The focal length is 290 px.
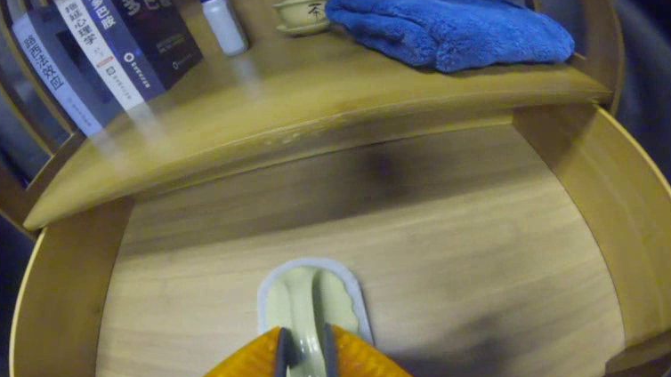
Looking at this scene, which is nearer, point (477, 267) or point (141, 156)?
point (141, 156)

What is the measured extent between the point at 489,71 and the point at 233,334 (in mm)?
288

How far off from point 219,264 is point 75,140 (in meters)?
0.262

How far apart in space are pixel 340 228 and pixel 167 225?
19.6 centimetres

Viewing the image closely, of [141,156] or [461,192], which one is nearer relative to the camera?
[141,156]

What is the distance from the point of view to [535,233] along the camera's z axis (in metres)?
0.204

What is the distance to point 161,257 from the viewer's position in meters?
0.254

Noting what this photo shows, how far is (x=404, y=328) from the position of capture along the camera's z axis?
17.3cm

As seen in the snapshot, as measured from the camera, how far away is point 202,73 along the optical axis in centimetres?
30.0

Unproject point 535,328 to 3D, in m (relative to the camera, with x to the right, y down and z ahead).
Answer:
(0.148, 0.106, 0.148)

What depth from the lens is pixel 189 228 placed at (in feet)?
0.902

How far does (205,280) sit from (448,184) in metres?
0.244

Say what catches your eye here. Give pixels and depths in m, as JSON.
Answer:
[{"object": "light wooden countertop", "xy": [264, 122], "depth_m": 0.159}, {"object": "open drawer", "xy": [441, 264], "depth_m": 0.204}, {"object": "folded blue plush towel", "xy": [451, 24], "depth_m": 0.133}, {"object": "saucer", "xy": [302, 9], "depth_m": 0.271}]

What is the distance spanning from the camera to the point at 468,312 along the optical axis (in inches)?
6.76

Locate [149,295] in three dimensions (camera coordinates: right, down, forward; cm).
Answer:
(-17.9, 11.5, 22.2)

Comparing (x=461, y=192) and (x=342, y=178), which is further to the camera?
(x=342, y=178)

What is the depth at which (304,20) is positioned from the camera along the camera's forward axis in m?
0.284

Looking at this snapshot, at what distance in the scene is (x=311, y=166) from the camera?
30.8 cm
